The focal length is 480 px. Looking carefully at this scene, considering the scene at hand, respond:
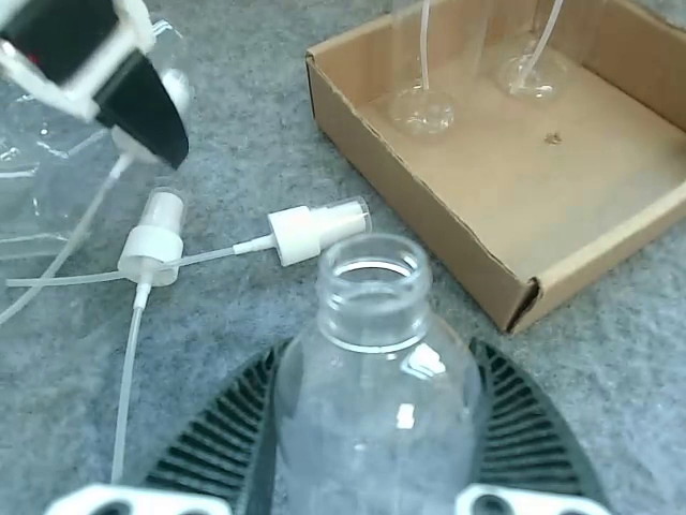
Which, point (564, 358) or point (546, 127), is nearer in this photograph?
point (564, 358)

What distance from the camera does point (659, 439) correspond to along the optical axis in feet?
0.55

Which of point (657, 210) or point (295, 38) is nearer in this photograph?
point (657, 210)

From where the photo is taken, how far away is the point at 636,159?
0.24 meters

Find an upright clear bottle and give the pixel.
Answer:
(373, 365)

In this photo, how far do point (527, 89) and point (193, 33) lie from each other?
0.21 meters

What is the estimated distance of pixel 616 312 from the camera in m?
0.19

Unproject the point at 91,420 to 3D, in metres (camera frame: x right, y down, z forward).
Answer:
(-0.097, 0.059, 0.177)

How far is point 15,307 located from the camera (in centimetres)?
20.4

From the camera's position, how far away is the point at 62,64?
14.1cm

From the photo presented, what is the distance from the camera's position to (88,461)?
0.556 ft

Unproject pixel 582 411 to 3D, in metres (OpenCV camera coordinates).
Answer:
(0.081, 0.055, 0.173)

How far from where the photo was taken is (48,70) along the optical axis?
5.44 inches

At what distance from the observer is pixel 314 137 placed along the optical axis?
0.25 m

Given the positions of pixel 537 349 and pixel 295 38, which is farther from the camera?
pixel 295 38

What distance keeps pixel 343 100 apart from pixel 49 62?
0.11m

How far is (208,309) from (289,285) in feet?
0.11

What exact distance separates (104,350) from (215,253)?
0.06 metres
